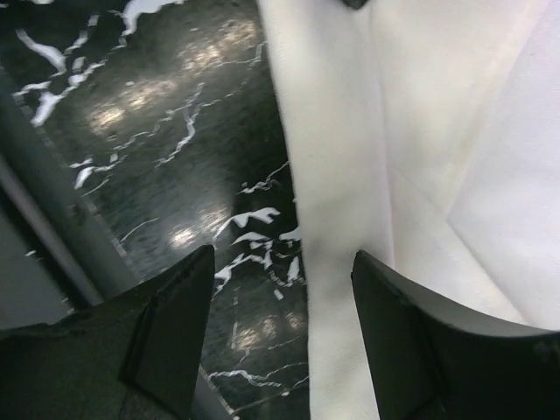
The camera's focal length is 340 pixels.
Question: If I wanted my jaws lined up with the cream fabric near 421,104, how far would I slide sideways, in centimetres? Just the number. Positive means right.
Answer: +6.5

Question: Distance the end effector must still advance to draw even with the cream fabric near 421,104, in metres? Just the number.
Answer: 0.056

